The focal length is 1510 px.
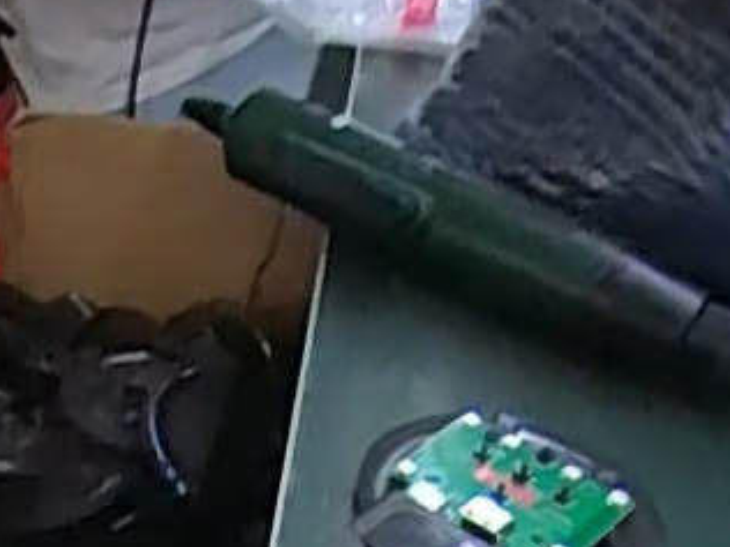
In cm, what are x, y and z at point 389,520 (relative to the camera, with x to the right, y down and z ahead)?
(0.7, 6.9, 42.3)

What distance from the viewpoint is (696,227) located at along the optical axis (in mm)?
552

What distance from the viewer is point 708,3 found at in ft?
1.801

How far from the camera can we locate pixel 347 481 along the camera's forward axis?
1.544 ft

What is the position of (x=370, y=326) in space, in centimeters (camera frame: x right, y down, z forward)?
(0.2, 1.9, 55.0)

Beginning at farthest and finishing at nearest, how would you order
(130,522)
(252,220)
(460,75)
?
(252,220), (130,522), (460,75)

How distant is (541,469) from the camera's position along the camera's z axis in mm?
460

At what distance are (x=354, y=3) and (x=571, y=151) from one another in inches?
11.02

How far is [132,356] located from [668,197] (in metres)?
0.403

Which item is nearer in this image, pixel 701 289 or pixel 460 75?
pixel 701 289

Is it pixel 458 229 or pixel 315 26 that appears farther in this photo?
pixel 315 26

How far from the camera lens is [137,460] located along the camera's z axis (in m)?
0.824

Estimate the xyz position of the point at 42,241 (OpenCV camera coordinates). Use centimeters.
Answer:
(-20.4, -2.1, 94.1)

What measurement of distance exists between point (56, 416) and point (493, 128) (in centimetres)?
35.4

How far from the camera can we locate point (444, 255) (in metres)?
0.556

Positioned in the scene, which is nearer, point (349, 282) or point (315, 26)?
point (349, 282)

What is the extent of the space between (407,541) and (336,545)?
3.5cm

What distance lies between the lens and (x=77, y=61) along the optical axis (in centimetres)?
115.9

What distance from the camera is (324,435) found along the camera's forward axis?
1.602ft

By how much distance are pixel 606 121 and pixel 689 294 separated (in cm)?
7.2

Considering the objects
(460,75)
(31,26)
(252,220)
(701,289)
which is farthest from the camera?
(31,26)

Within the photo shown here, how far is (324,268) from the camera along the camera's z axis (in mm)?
574

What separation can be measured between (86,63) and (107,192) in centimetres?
25.3
